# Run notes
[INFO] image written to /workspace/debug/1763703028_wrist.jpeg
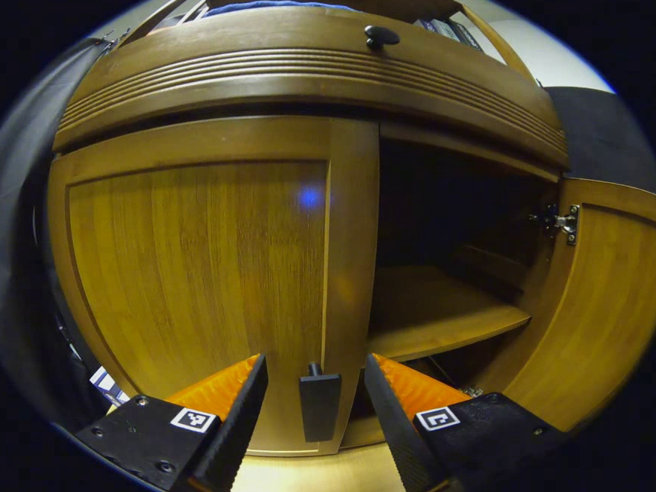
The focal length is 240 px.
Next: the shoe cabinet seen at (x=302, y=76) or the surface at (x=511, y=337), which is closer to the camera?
The shoe cabinet seen at (x=302, y=76).
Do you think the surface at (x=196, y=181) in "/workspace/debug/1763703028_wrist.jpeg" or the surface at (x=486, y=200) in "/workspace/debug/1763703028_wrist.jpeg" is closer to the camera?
The surface at (x=196, y=181) in "/workspace/debug/1763703028_wrist.jpeg".
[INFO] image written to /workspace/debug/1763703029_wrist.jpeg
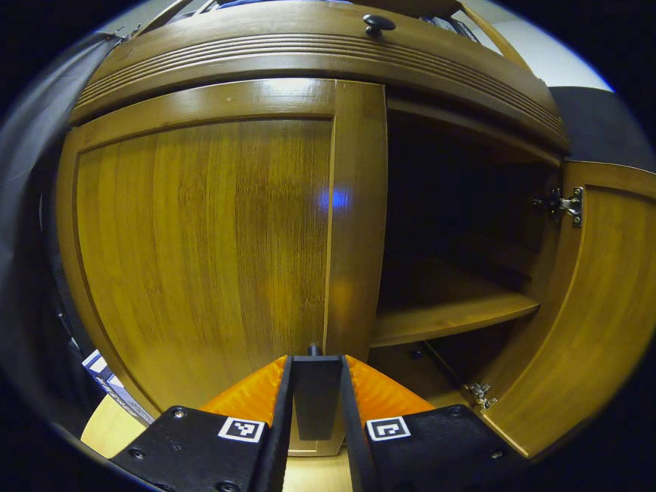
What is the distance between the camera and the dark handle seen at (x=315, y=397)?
5.3 inches.
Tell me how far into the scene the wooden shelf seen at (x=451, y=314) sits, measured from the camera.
8.5 inches.
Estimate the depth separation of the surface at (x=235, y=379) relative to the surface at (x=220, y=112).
2.1 inches.
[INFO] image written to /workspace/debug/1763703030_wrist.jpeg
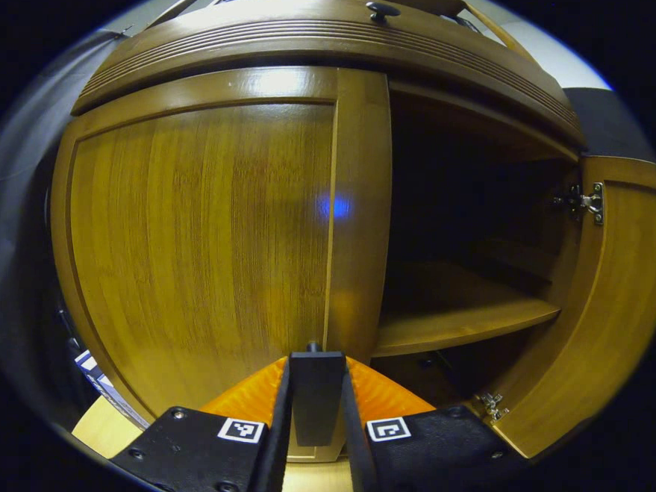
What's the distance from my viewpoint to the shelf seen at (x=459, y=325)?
6.9 inches.
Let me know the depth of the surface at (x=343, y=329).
5.4 inches.
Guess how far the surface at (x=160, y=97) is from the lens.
3.6 inches.
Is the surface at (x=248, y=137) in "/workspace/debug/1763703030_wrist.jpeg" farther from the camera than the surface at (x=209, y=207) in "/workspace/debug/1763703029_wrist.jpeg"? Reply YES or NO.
NO.
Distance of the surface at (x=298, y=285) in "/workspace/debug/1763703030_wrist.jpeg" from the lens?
5.1 inches.
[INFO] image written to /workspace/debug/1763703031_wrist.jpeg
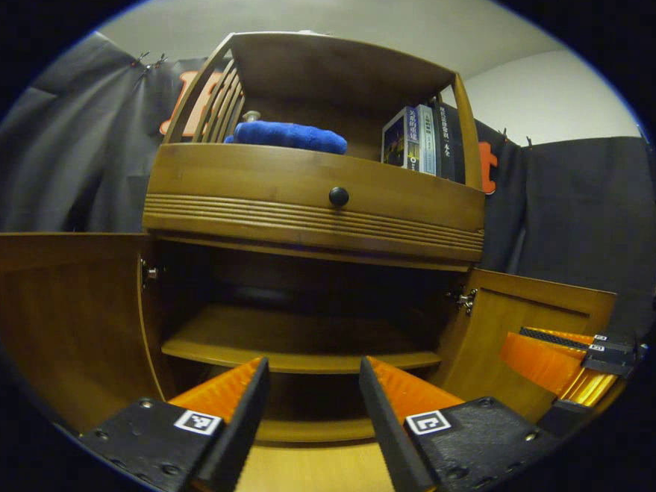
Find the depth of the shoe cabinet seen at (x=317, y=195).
12.0 inches.
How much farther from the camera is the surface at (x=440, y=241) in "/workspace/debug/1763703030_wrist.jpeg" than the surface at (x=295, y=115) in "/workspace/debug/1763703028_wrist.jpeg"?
12.5 inches.
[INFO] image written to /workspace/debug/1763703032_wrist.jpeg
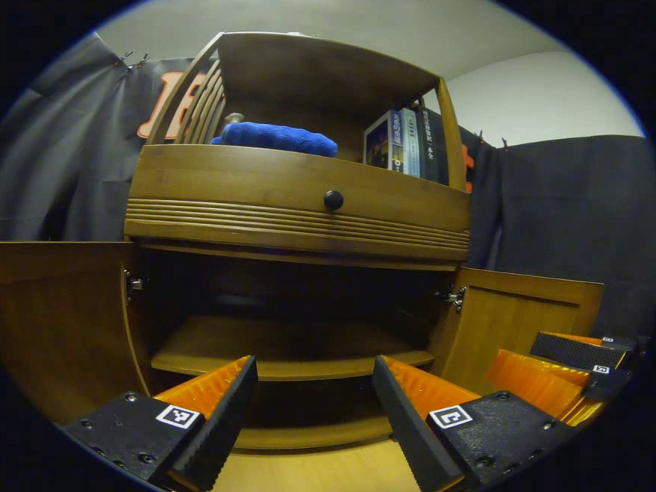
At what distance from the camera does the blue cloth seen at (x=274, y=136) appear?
12.4 inches.
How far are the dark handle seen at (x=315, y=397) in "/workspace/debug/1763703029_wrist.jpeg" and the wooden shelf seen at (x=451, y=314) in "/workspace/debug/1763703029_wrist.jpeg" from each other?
6.4 inches.
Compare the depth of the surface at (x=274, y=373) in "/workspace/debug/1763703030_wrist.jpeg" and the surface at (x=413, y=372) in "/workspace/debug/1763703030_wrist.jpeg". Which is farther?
The surface at (x=413, y=372) in "/workspace/debug/1763703030_wrist.jpeg".
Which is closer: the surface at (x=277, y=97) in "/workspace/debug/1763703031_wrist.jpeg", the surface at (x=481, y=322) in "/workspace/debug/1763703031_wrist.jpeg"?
The surface at (x=481, y=322) in "/workspace/debug/1763703031_wrist.jpeg".
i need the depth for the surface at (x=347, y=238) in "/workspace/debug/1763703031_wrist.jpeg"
12.2 inches.
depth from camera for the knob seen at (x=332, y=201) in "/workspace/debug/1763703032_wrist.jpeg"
11.5 inches.
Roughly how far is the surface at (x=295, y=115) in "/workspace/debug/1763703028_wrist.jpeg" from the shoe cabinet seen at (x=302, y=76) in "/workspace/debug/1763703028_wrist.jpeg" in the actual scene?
1.2 inches.
